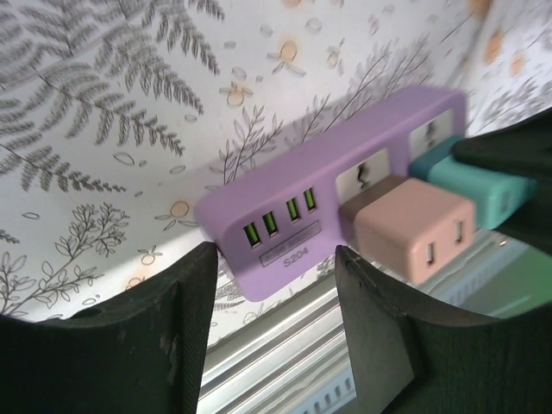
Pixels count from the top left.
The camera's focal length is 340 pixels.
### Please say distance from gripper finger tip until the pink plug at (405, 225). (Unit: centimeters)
I estimate 5.6 centimeters.

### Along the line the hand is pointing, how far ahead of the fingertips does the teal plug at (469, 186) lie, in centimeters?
Approx. 2.4 centimeters.

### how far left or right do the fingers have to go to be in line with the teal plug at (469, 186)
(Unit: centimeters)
Estimate: 8.7 centimeters right.

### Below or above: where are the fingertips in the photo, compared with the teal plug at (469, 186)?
The fingertips appear below the teal plug at (469, 186) in the photo.

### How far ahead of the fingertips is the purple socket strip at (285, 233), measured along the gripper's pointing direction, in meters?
Approximately 0.008 meters.

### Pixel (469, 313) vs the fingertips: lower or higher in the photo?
Pixel (469, 313) is lower in the photo.

